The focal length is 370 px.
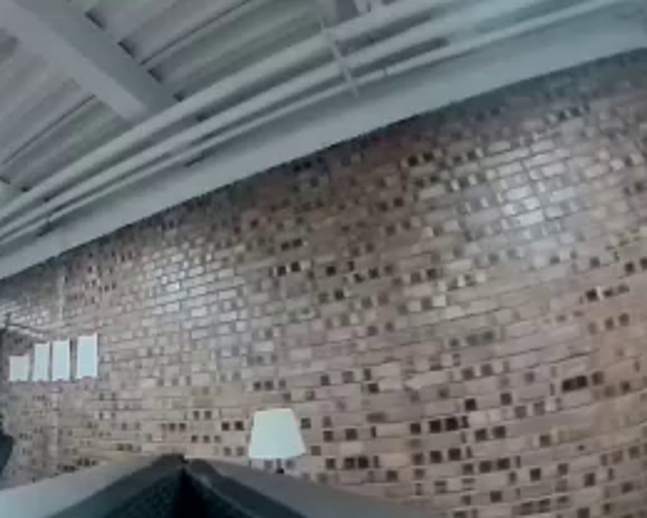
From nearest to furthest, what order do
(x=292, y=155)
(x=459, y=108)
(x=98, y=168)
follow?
1. (x=459, y=108)
2. (x=292, y=155)
3. (x=98, y=168)

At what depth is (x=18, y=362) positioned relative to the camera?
2.035 meters

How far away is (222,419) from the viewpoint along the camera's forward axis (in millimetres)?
1589

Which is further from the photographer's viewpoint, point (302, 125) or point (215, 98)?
point (302, 125)

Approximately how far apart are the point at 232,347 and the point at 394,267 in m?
0.803

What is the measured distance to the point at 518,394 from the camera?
1.348m

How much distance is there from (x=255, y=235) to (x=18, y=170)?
186.0cm

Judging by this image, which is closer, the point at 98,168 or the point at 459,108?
the point at 459,108

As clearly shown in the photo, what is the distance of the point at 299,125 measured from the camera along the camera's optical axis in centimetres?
192.5

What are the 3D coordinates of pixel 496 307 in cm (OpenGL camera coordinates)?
(66.3, -17.8, -145.8)

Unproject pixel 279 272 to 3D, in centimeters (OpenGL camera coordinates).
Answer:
(-19.7, -6.4, -173.7)

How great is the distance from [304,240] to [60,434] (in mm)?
1892

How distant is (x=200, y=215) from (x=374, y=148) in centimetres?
96.3

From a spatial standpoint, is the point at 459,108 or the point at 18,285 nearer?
the point at 459,108

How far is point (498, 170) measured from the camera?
1.597 meters

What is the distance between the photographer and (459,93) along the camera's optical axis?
1734mm

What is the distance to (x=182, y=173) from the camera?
2.073m

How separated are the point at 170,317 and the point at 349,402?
99.1 cm

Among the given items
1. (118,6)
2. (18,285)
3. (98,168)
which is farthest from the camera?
(18,285)

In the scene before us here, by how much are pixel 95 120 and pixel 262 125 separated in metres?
1.008

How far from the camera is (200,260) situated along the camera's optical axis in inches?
73.51

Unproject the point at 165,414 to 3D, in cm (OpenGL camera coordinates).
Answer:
(-74.7, -79.0, -165.6)

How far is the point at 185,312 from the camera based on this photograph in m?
1.802
